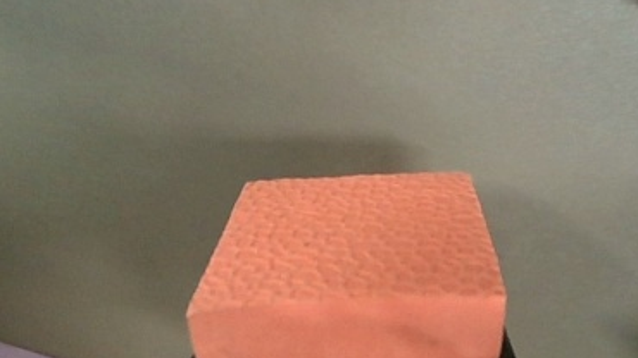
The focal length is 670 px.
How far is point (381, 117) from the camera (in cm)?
20.8
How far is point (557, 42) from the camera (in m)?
0.200
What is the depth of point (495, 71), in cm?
20.3
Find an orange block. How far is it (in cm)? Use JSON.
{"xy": [344, 315], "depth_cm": 12.2}
